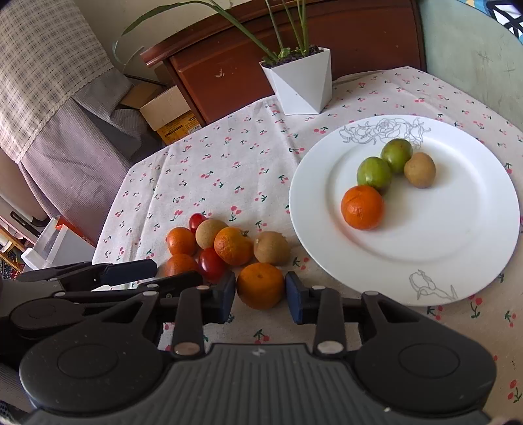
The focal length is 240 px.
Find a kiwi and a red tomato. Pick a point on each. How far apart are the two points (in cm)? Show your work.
Kiwi: at (271, 247), depth ≈ 16.9 cm
Red tomato: at (213, 266), depth ≈ 18.5 cm
Offset in the image plane ≈ 4.7 cm
Depth offset = 18.5 - 16.9 = 1.6 cm
Straight-line distance = sqrt(offset in the image plane^2 + depth offset^2) = sqrt(4.7^2 + 1.6^2) = 5.0 cm
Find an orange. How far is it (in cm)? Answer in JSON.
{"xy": [260, 286], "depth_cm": 13.2}
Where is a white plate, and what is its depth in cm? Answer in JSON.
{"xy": [442, 241], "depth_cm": 13.4}
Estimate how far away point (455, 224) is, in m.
0.14
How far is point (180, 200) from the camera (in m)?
0.28
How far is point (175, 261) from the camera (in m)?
0.19
